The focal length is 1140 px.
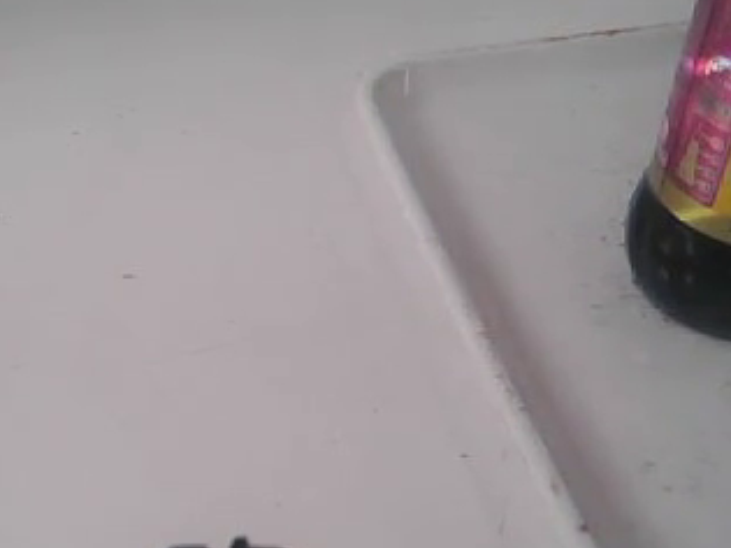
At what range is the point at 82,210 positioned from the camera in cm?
38.4

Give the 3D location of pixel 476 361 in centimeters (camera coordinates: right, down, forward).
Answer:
(3.2, 2.5, 33.5)

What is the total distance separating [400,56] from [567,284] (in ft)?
0.490

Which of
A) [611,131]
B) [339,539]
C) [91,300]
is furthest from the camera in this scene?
[611,131]

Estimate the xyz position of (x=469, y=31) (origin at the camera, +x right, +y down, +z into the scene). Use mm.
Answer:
(42, -101, 493)

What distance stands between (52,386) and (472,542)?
4.90 inches

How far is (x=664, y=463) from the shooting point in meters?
0.312

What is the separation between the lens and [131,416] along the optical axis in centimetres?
31.0

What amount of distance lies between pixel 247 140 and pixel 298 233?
0.197ft

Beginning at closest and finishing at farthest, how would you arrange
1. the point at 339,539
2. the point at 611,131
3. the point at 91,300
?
the point at 339,539
the point at 91,300
the point at 611,131

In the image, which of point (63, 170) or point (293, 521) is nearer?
point (293, 521)

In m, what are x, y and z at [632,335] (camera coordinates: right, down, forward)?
(0.078, 0.018, 0.351)

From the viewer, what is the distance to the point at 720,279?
33.6cm

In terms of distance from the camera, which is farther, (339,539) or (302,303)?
(302,303)

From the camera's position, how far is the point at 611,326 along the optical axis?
354 millimetres

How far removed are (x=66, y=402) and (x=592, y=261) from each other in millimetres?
173

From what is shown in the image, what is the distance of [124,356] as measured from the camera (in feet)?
1.080

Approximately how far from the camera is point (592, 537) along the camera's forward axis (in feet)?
0.939

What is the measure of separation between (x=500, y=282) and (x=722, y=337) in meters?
0.065

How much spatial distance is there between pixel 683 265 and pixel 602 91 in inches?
5.29

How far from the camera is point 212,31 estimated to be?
1.594ft

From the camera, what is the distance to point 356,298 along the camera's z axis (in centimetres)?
35.7
